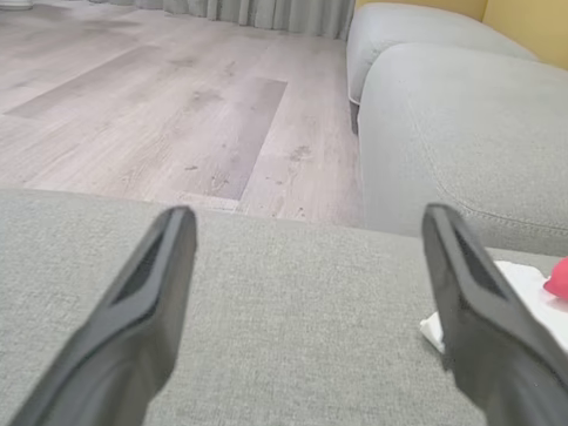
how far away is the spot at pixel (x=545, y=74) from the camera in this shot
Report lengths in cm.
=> around 129.1 centimeters
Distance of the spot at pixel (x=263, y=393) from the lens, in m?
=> around 0.265 meters
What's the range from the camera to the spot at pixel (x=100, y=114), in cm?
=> around 169.4 centimeters
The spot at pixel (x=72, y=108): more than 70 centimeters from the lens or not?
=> yes
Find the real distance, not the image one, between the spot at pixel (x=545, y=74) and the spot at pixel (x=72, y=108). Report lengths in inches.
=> around 51.0 inches
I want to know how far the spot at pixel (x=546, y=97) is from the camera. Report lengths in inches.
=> around 40.4 inches
